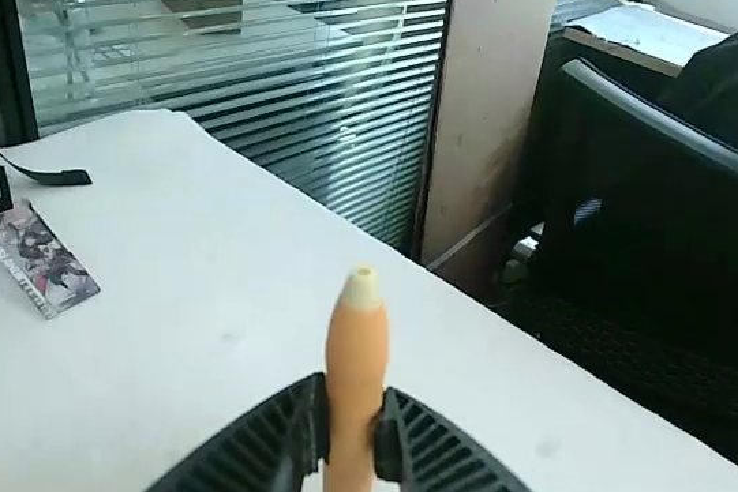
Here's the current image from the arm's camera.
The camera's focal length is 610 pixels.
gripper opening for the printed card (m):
0.047
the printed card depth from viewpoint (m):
0.495
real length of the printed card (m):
0.094
